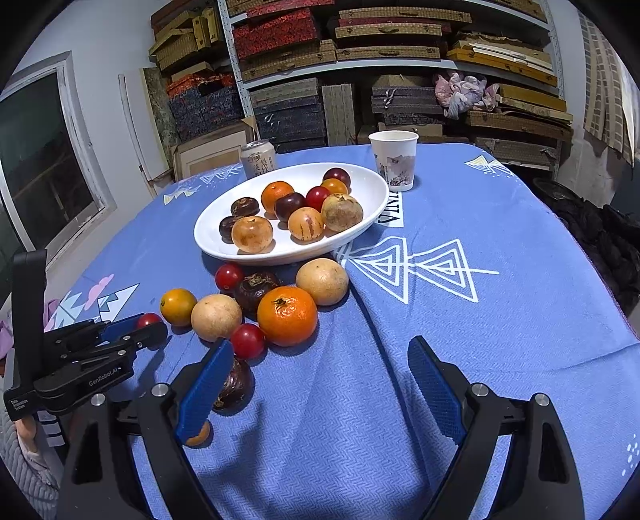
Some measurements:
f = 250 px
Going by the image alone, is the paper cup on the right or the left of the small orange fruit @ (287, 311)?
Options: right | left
right

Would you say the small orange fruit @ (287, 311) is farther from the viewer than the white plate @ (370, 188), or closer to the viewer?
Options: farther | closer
closer

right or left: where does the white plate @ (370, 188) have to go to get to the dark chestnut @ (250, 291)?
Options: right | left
left

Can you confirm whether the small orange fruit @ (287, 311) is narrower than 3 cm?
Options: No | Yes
No

